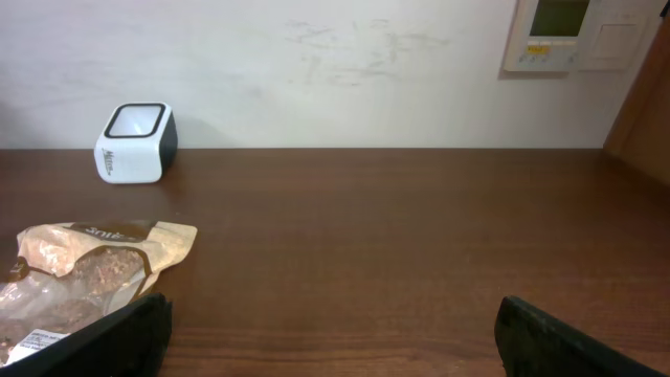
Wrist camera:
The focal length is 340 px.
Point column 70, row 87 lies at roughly 57 cm from the camera.
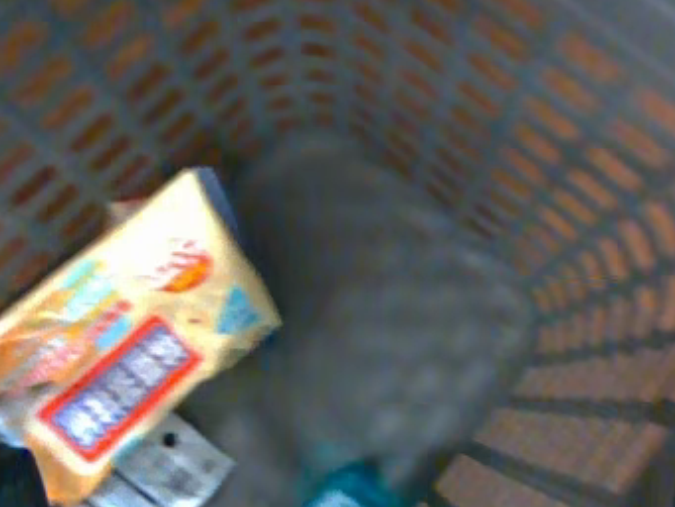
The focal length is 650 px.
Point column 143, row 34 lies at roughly 30 cm from the camera.
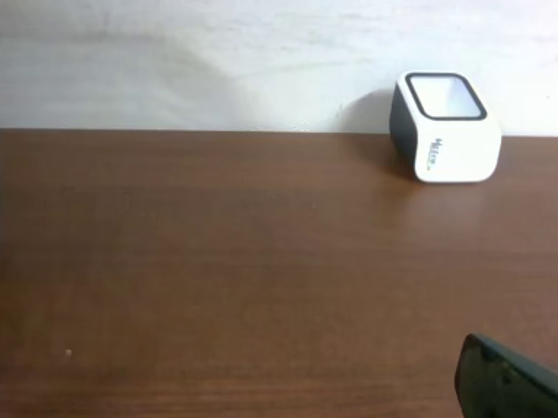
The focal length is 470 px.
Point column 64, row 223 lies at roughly 42 cm from the camera.
